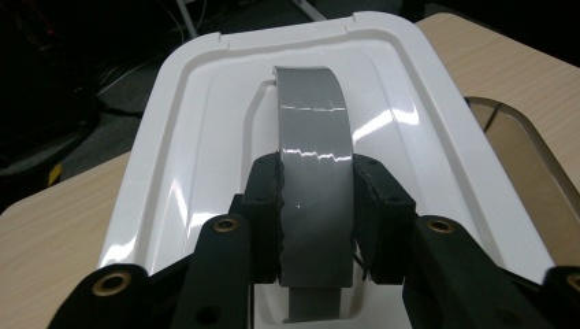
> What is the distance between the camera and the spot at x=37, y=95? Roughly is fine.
1.4 metres
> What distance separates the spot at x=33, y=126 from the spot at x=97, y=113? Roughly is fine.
0.3 metres
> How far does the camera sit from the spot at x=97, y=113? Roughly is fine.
1.6 metres
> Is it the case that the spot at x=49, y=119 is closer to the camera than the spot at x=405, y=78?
no
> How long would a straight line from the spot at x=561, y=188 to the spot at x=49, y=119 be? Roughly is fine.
1.9 metres
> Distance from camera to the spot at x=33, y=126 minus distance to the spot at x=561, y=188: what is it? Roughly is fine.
1.3 metres
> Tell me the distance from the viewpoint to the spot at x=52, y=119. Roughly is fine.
1.5 metres
